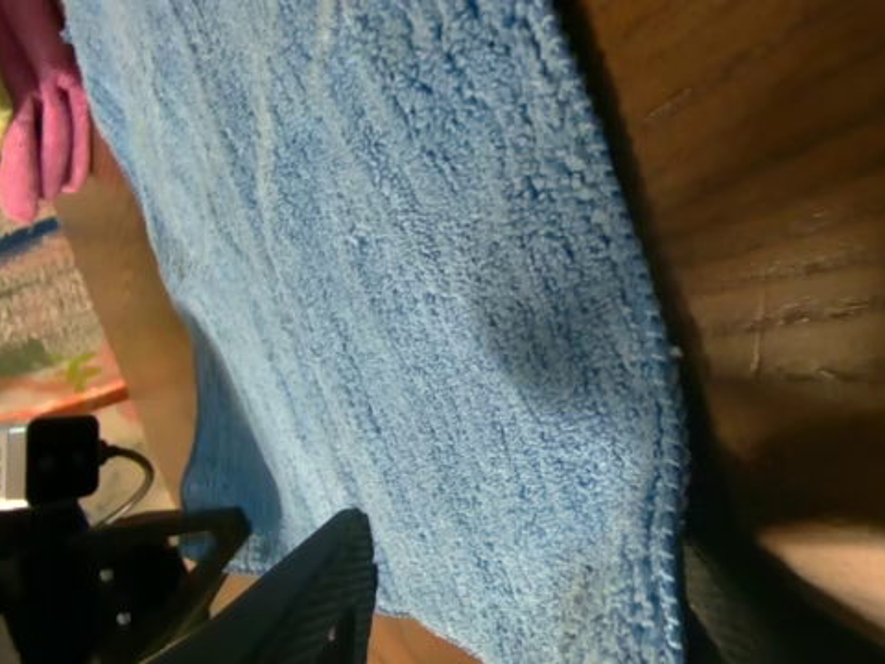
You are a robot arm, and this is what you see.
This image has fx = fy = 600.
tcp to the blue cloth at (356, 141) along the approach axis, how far About 5.8 centimetres.
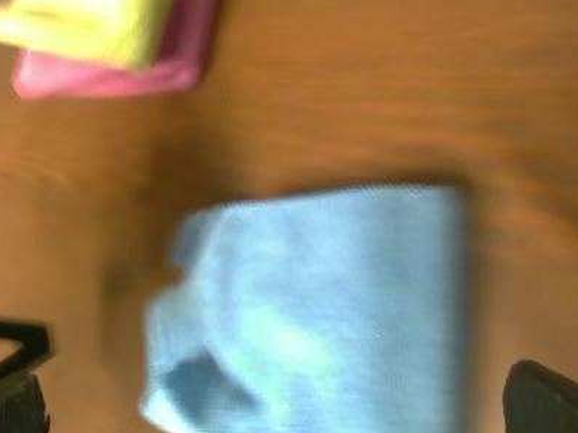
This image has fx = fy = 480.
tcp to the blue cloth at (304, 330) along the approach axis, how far About 10.3 centimetres.
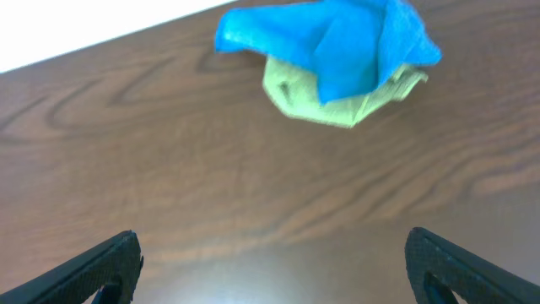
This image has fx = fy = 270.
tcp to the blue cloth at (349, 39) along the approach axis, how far About 25.5 centimetres.
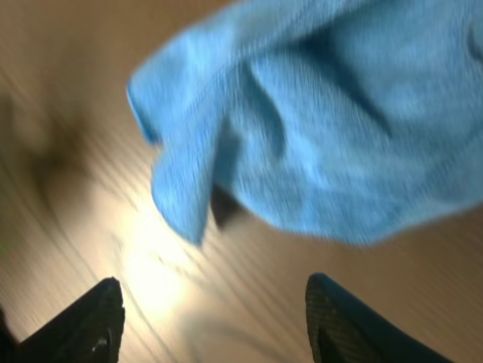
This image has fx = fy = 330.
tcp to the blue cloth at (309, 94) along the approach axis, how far About 12.7 centimetres.
